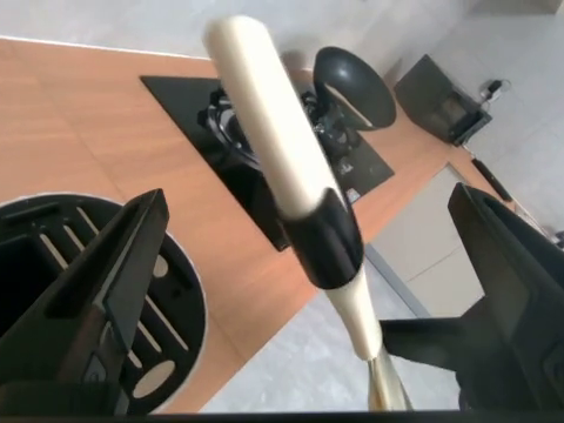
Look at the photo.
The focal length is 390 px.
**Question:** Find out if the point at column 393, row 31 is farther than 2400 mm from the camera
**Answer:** nope

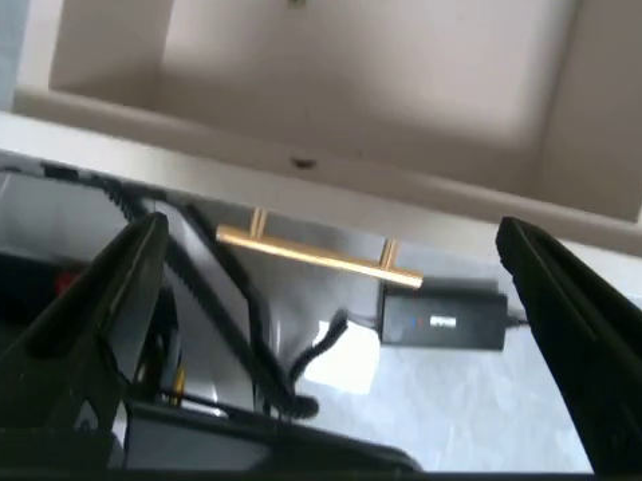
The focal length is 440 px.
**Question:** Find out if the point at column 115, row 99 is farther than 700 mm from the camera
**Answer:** nope

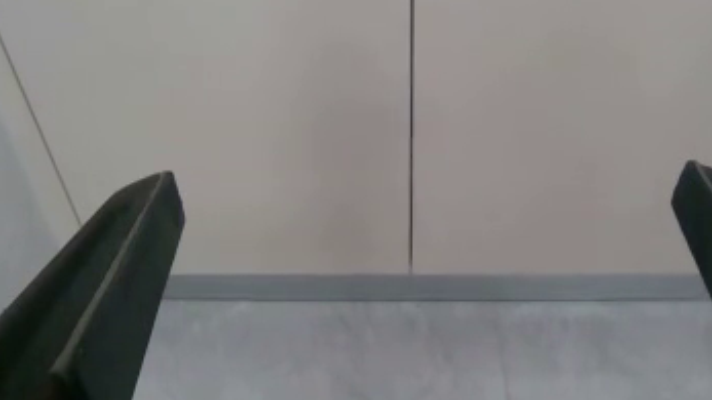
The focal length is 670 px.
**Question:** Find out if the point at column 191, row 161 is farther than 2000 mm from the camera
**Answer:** nope

